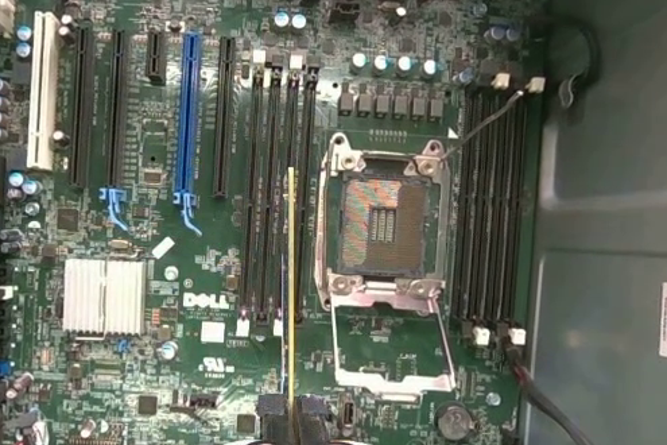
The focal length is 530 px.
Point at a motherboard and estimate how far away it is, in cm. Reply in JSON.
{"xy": [253, 215], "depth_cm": 30.7}
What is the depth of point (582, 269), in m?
0.271
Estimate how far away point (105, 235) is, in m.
0.309
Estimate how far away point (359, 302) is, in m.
0.301
